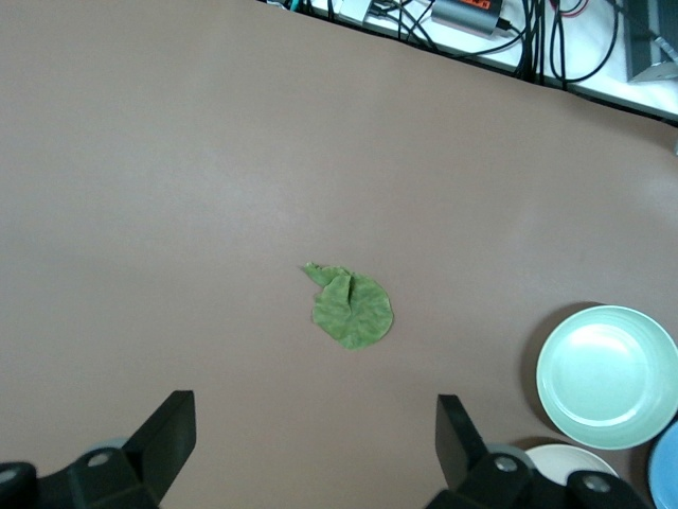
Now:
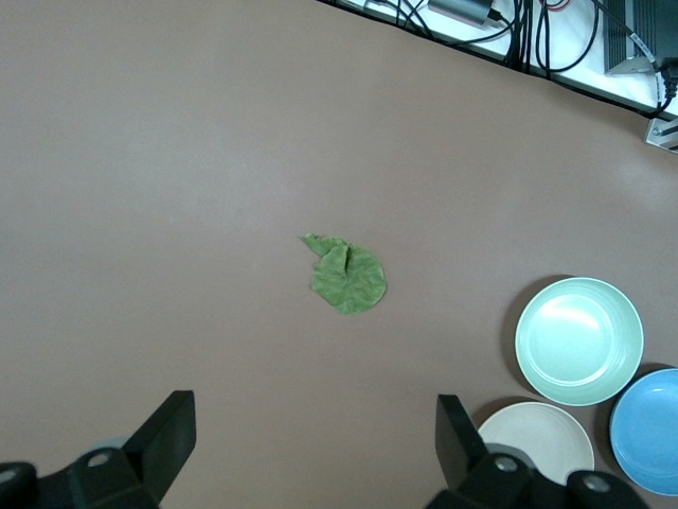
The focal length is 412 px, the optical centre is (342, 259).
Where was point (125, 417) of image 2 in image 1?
hidden
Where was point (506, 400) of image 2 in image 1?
[529, 441]
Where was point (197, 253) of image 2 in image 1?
[192, 285]
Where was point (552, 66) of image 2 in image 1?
[568, 76]
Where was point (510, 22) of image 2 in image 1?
[520, 31]
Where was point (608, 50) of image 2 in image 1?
[631, 56]
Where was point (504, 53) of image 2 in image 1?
[515, 64]
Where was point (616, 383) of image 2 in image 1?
[652, 424]
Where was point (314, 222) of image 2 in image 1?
[314, 250]
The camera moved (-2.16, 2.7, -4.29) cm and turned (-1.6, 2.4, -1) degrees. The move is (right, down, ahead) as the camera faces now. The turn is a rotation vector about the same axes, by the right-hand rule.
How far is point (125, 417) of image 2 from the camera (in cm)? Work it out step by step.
Match in image 1: hidden, so can't triangulate
Estimated depth ~ 64.3 cm
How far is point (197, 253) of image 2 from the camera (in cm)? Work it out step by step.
Match in image 1: (192, 285)
Lens distortion: small
Without the rotation = (192, 285) rotated by (1.6, -2.4, 1) degrees = (172, 271)
Parallax in x = 172 - 197 = -25 px
Pixels from centre = 172 - 342 = -170 px
Depth = (focal length * move right - pixels from centre * move ahead) / parallax = (412 * (-2.16) - (-170) * (-4.29)) / (-25) = (-889.92 - 729.3) / (-25) = -1619.22 / (-25) = 64.8 cm
